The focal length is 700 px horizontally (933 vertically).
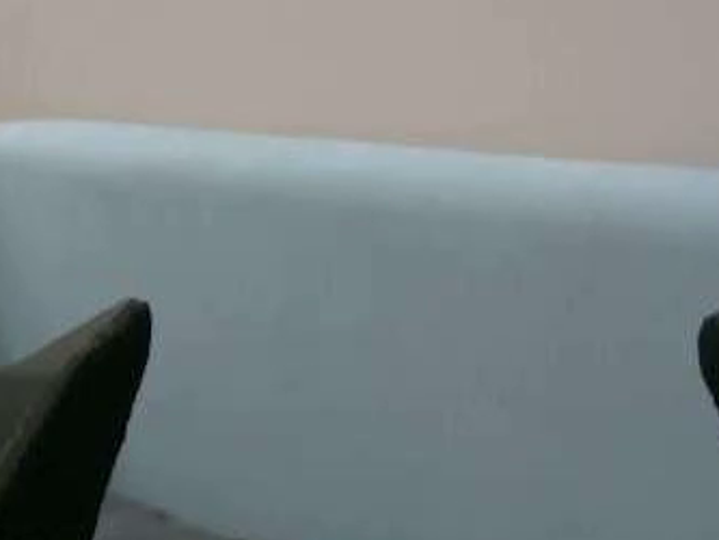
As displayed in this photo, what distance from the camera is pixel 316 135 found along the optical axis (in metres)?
0.909

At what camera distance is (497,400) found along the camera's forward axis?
2.345 feet

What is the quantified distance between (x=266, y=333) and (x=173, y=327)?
14.2 centimetres

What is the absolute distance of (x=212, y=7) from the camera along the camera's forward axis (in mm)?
940

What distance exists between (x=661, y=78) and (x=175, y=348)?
61.8 cm

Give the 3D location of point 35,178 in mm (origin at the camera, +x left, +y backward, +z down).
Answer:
(444, -964, -93)

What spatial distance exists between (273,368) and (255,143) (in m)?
0.203

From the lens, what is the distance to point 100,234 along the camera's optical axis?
3.055 feet

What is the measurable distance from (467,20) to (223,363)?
421 millimetres

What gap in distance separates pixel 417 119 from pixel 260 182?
0.198 m

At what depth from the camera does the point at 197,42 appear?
3.146 ft

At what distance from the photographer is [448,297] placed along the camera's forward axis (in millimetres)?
731

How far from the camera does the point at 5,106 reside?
113.0 cm

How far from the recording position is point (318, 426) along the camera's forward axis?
2.652 ft

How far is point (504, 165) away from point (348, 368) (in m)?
0.238

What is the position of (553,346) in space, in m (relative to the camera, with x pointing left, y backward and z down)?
(-0.193, -0.687, 0.057)

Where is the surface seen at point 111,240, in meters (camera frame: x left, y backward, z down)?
(0.328, -0.926, -0.028)

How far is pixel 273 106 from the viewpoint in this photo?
3.045 feet

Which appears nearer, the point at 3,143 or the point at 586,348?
the point at 586,348

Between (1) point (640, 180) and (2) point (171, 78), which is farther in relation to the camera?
(2) point (171, 78)

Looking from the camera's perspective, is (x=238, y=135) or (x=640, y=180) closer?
(x=640, y=180)
